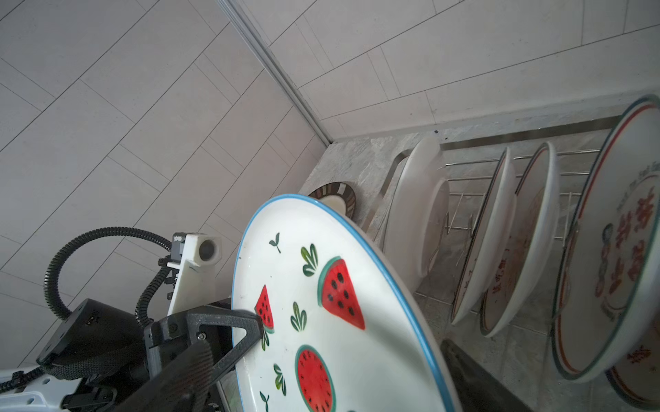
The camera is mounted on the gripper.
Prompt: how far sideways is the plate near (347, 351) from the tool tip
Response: right by 17 mm

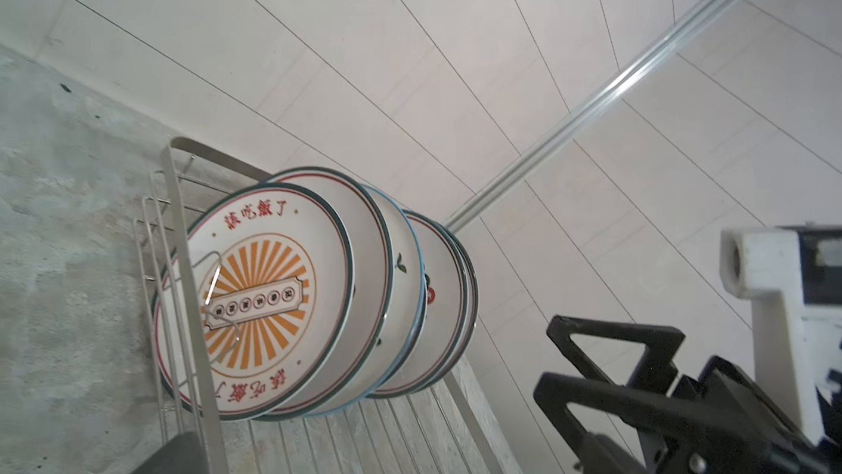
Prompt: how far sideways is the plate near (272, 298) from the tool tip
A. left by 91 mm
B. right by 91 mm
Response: A

